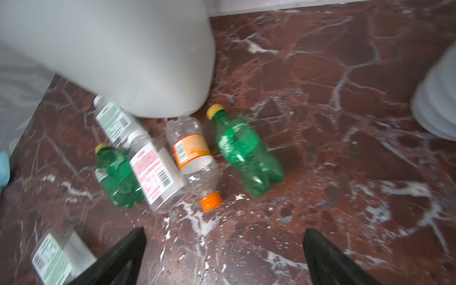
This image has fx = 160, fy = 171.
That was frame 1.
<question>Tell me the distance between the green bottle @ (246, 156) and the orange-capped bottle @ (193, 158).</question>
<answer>8.2 cm</answer>
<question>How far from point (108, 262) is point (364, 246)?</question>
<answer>28.3 cm</answer>
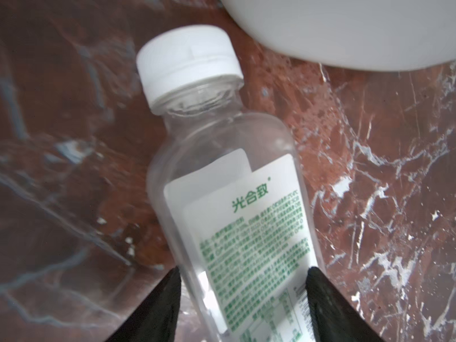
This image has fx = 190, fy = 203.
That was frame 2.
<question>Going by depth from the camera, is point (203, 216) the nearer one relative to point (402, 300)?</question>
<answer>yep</answer>
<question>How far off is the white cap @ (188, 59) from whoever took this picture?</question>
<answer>6.7 cm</answer>
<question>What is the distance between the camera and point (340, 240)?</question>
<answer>15.3 cm</answer>
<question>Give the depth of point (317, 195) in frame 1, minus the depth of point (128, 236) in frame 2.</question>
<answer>13.5 cm</answer>
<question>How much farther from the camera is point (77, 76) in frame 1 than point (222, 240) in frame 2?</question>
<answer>14.3 cm</answer>
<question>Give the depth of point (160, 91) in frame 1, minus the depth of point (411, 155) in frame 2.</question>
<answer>7.4 cm</answer>
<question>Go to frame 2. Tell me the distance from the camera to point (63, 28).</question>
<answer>8.9 cm</answer>
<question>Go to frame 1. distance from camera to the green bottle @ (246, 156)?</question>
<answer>23.3 cm</answer>
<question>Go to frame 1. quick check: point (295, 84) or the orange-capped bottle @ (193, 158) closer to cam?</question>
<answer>the orange-capped bottle @ (193, 158)</answer>
